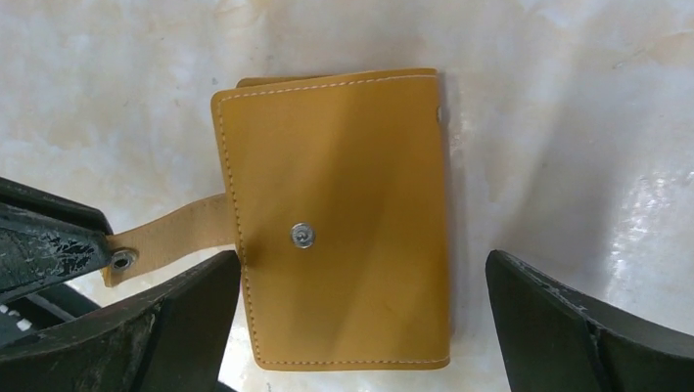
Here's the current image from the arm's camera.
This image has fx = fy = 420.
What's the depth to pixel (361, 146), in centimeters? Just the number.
14.0
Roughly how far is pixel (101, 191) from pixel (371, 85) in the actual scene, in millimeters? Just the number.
159
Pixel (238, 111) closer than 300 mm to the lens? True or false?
true
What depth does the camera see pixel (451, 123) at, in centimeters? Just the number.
14.9
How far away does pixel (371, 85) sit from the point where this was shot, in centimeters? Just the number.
13.6
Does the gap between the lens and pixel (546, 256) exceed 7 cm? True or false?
true
